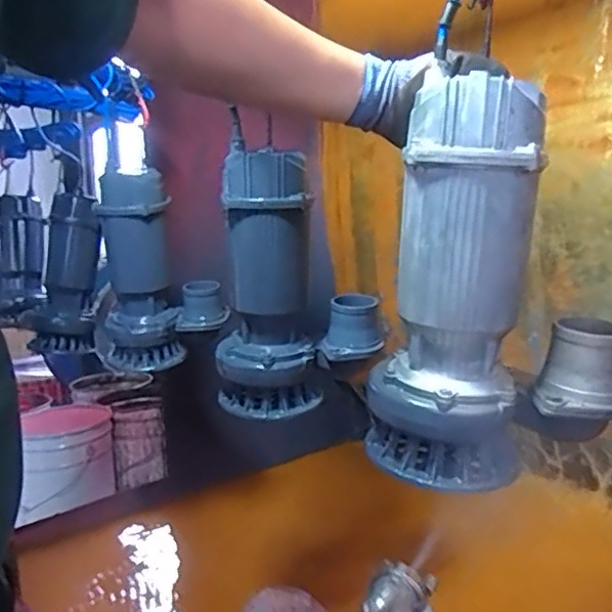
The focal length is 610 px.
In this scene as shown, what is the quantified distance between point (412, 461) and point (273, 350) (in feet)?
1.116

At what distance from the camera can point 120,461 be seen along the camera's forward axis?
1859 millimetres

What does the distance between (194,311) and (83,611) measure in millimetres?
728

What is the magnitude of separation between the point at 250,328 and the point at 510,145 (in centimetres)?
49.0

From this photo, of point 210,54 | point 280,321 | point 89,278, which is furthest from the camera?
point 89,278

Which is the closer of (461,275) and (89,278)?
(461,275)

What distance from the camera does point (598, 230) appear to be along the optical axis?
4.204ft

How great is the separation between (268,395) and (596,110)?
2.987ft

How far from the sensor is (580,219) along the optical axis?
1.302 m

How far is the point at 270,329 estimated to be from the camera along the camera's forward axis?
0.908 m

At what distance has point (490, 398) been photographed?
0.596 metres

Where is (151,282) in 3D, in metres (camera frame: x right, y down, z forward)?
(-0.300, -0.045, 1.195)

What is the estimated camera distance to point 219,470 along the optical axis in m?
1.781

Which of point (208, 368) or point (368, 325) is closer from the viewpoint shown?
point (368, 325)

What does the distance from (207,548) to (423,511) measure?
0.599 m

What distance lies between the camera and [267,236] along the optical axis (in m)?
0.858

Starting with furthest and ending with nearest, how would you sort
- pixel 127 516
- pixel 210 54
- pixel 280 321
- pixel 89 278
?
pixel 127 516 → pixel 89 278 → pixel 280 321 → pixel 210 54

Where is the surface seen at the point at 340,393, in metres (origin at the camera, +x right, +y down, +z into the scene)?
(0.111, 0.283, 1.984)

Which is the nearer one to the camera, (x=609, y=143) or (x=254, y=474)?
(x=609, y=143)

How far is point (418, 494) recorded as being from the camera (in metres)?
1.727

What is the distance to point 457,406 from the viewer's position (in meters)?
0.585

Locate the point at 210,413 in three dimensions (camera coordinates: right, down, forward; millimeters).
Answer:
(-284, 321, 1824)

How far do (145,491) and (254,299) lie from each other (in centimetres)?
105.4
